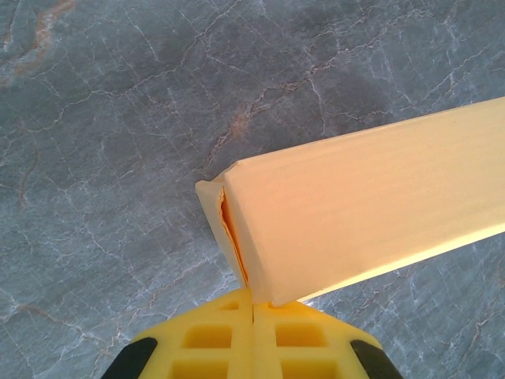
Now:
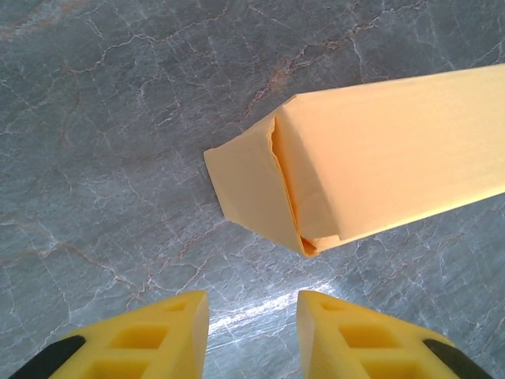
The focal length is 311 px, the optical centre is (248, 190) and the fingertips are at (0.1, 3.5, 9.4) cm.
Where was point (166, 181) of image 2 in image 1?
[131, 233]
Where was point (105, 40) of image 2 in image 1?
[62, 99]
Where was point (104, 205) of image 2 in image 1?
[68, 263]
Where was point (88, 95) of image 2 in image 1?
[47, 153]
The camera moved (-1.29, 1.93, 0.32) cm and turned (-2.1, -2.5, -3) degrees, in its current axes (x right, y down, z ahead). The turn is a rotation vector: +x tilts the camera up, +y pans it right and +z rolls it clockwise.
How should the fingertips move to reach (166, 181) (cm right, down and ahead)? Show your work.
In image 1: (131, 233)
Lens distortion: small
With the camera's turn undone = (131, 233) rotated by (2.1, 2.5, 3) degrees = (145, 215)
Shift in y = 215 − 181 = 34 px
Pixels from centre = 215 − 190 = 25 px
Depth = (focal length × move down − pixels from centre × move ahead) / shift = (311 × 1.93 − 25 × 0.32) / 34 = (600.23 − 8) / 34 = 592.23 / 34 = 17.4 cm
Right of the camera = (x − centre x) × depth / focal length = (166 − 248) × 17.4 / 311 = -4.6 cm
Down from the camera = (y − centre y) × depth / focal length = (181 − 190) × 17.4 / 311 = -0.5 cm
Offset = (right, down, depth) − fingertips = (-4.6, -0.5, 17.4) − (0.1, 3.5, 9.4) = (-4.7, -4.0, 8.0) cm
Between the fingers? no
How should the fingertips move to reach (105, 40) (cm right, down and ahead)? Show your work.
In image 1: (62, 99)
Lens distortion: small
With the camera's turn undone = (62, 99) rotated by (2.1, 2.5, 3) degrees = (83, 80)
Shift in y = 80 − 40 = 40 px
Pixels from centre = 80 − 190 = -110 px
Depth = (focal length × move down − pixels from centre × move ahead) / shift = (311 × 1.93 − (-110) × 0.32) / 40 = (600.23 − (-35.2)) / 40 = 635.43 / 40 = 15.9 cm
Right of the camera = (x − centre x) × depth / focal length = (105 − 248) × 15.9 / 311 = -7.3 cm
Down from the camera = (y − centre y) × depth / focal length = (40 − 190) × 15.9 / 311 = -7.7 cm
Offset = (right, down, depth) − fingertips = (-7.3, -7.7, 15.9) − (0.1, 3.5, 9.4) = (-7.4, -11.2, 6.5) cm
Between the fingers? no
